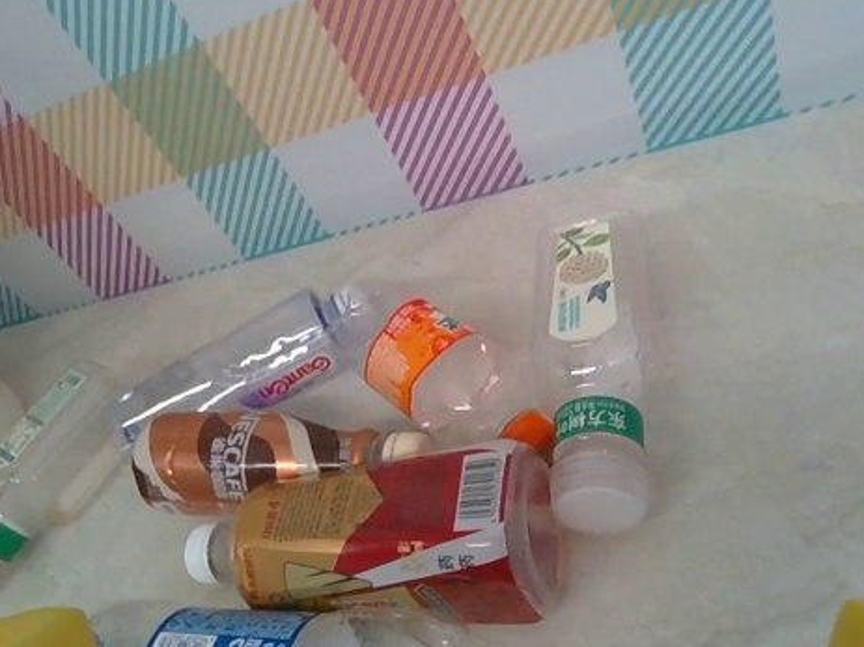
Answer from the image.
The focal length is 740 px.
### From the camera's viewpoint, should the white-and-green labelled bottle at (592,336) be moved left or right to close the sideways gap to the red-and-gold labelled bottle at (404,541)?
left

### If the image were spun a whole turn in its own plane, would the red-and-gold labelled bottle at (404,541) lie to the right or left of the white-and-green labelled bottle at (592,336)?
left

